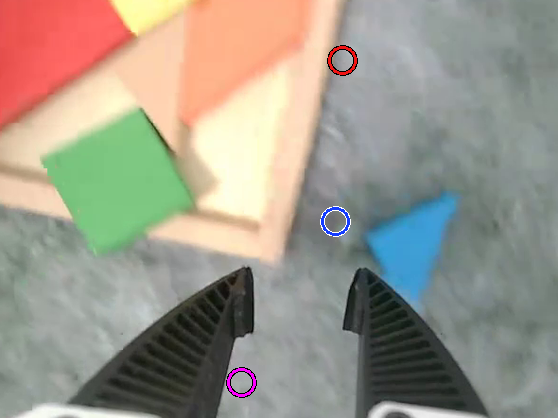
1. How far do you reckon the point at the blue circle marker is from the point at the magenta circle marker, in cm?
7.4
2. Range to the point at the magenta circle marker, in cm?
17.2
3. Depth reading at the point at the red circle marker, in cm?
15.2
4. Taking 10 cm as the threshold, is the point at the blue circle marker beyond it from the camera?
yep
